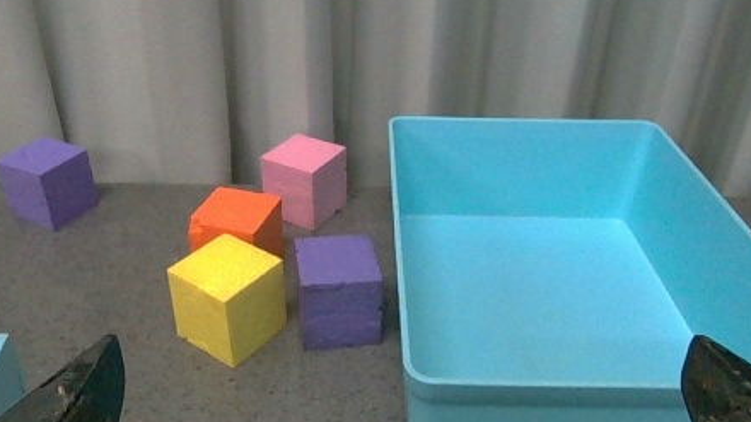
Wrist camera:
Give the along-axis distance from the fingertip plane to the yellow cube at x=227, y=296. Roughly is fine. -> 29 cm
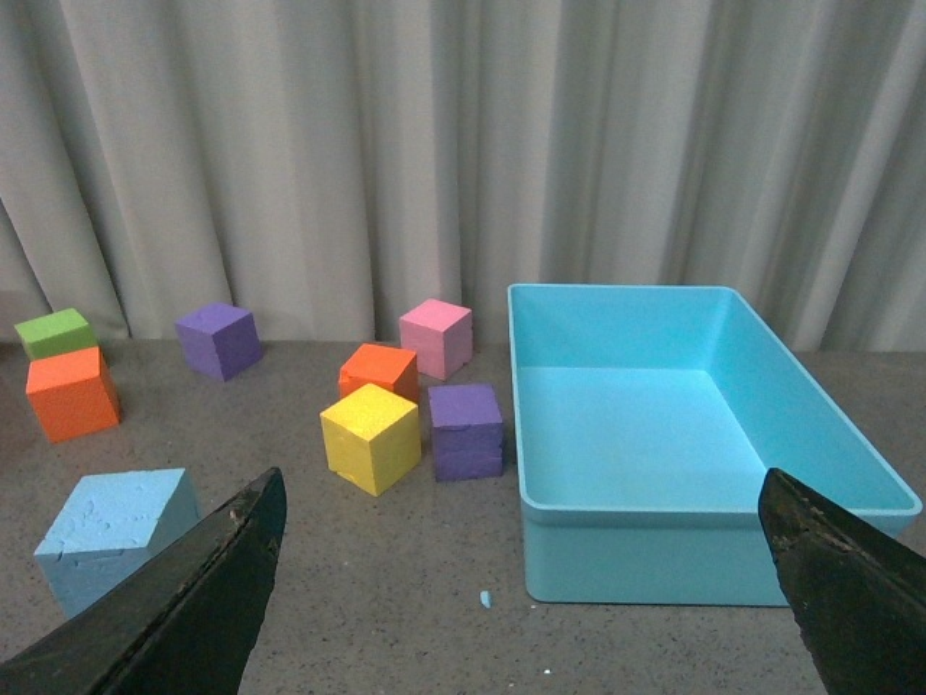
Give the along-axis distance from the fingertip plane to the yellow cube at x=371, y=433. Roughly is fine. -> 29 cm
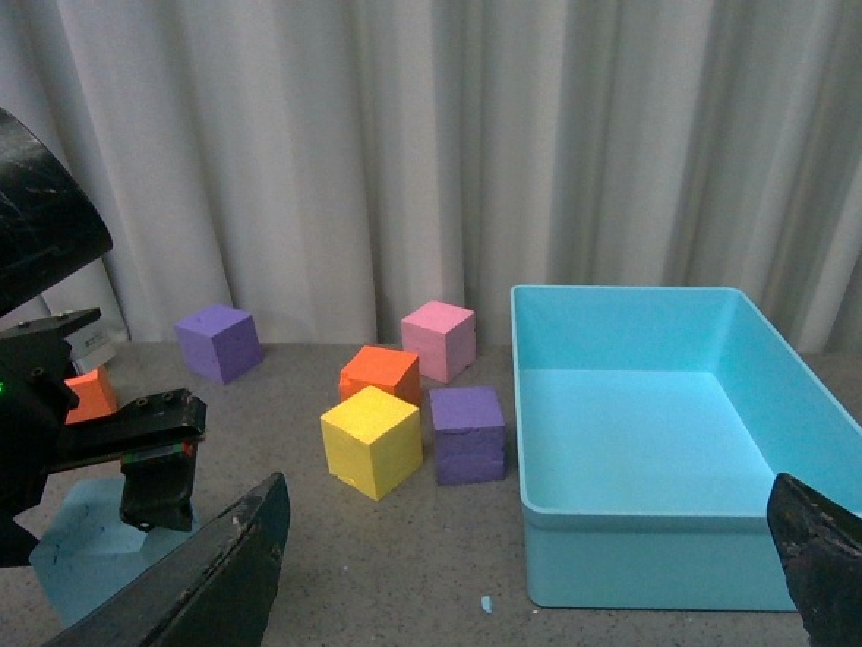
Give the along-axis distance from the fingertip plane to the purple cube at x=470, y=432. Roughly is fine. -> 31 cm
